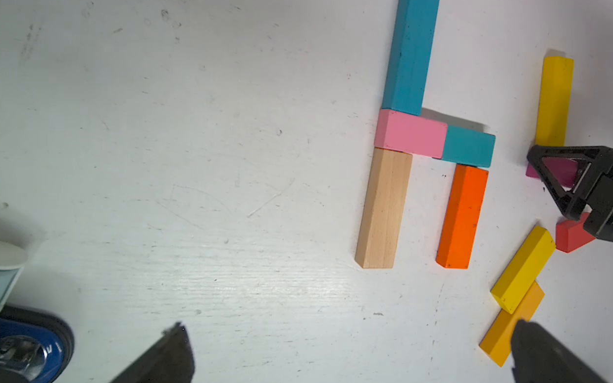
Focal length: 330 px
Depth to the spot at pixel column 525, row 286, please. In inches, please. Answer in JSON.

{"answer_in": 13.2}

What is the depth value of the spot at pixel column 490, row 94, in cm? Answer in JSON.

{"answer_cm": 28.3}

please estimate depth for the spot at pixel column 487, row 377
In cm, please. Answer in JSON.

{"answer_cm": 36.0}

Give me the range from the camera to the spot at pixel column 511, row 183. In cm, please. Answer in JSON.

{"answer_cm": 31.4}

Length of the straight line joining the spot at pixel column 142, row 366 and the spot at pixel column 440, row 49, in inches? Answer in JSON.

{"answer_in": 10.7}

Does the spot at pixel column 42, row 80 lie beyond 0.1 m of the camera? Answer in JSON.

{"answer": true}

